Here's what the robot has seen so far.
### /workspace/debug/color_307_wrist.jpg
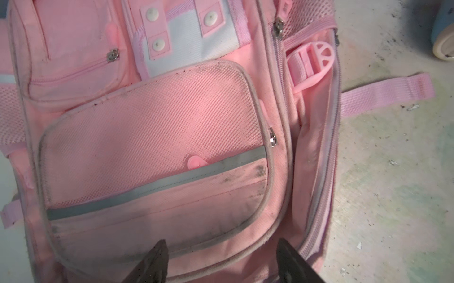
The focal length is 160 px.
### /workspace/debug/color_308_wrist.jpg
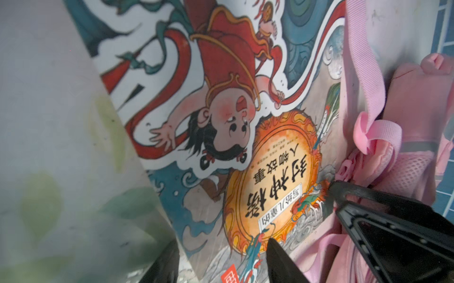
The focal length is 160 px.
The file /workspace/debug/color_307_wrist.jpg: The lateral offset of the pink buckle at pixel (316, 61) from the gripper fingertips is 0.078 meters to the right.
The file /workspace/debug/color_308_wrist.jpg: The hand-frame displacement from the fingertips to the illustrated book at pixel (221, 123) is 0.001 meters to the right, 0.062 meters up and 0.026 meters forward.
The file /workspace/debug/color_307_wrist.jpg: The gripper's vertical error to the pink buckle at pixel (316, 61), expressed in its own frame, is 0.093 meters up.
